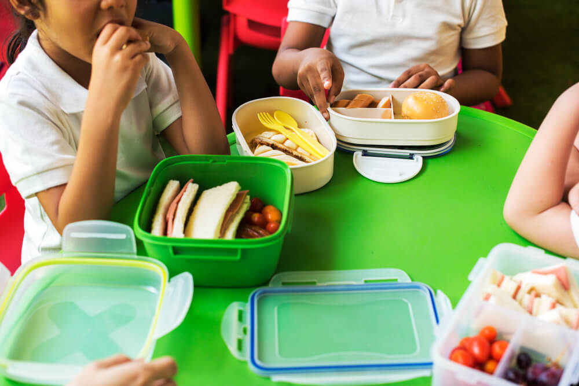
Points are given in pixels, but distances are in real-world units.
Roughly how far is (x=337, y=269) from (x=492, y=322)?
0.21 meters

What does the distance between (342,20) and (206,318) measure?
0.83 m

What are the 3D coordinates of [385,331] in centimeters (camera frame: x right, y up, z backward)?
(11, -16, -56)

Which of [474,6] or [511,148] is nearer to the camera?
[511,148]

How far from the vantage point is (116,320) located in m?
0.57

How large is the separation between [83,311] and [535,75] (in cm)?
259

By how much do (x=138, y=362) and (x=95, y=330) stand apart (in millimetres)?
138

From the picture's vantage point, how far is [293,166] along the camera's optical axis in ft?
2.40

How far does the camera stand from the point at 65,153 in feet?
2.32

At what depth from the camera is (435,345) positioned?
18.4 inches

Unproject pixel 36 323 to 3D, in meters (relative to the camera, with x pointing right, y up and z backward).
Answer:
(-0.29, -0.15, -0.56)

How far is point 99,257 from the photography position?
1.96 feet

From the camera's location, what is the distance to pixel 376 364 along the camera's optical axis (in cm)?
51

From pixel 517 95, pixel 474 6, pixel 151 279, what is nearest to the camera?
pixel 151 279

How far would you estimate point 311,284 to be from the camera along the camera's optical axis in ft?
2.05

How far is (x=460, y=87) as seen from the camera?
1.14 m

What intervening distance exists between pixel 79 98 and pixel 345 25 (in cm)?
66

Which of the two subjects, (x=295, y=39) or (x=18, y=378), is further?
(x=295, y=39)

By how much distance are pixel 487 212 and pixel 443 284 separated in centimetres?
18

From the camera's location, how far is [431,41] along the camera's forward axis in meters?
1.13

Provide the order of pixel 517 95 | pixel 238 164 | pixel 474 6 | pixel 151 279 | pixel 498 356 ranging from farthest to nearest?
pixel 517 95, pixel 474 6, pixel 238 164, pixel 151 279, pixel 498 356

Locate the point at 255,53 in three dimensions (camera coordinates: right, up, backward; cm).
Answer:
(-19, 75, -265)

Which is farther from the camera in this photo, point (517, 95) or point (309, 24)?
point (517, 95)
